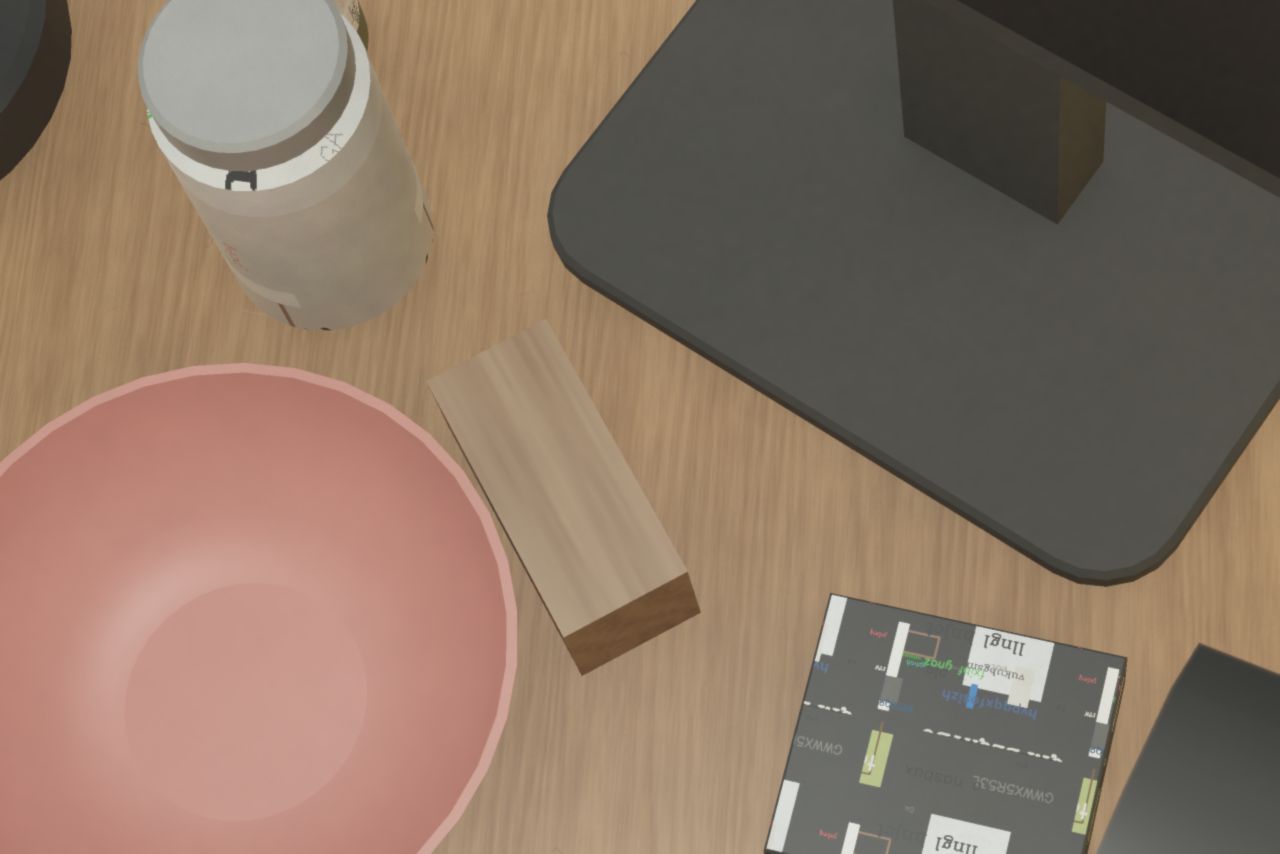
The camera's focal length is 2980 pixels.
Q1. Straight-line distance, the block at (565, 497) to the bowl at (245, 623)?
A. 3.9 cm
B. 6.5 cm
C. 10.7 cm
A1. C

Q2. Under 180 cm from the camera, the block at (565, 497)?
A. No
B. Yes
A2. B

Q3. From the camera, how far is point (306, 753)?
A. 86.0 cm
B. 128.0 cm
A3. A

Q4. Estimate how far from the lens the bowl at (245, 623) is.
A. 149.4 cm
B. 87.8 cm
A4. B

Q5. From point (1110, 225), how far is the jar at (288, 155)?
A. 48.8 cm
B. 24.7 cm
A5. B

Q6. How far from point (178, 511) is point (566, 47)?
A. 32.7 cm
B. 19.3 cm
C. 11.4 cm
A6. B

